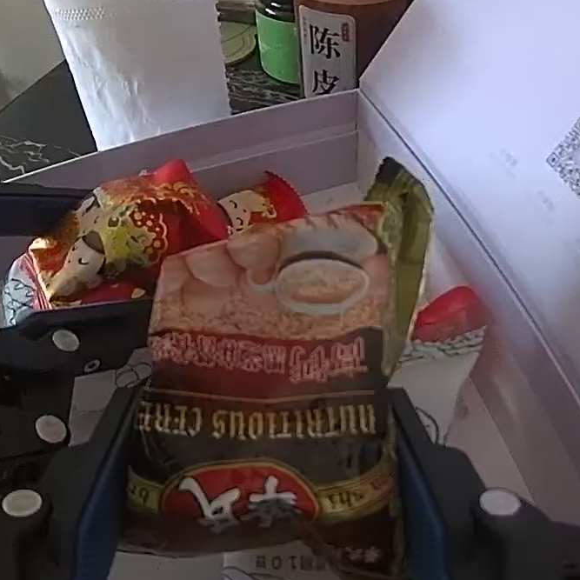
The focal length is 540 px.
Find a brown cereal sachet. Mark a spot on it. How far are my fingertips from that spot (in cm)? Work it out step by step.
Where the fingertips would meet: at (262, 407), depth ≈ 12.9 cm
Brown cereal sachet: at (279, 327), depth ≈ 10.2 cm
Ahead = object depth − fingertip depth = 10.2 − 12.9 = -2.7 cm
Right of the fingertips ≈ 0.3 cm
Down from the fingertips ≈ -2.4 cm
Distance = √(ahead² + right² + down²) = √((-2.7)² + 0.3² + (-2.4)²) = 3.6 cm
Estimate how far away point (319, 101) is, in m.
0.228
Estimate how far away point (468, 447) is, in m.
0.177
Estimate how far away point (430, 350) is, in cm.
14.0
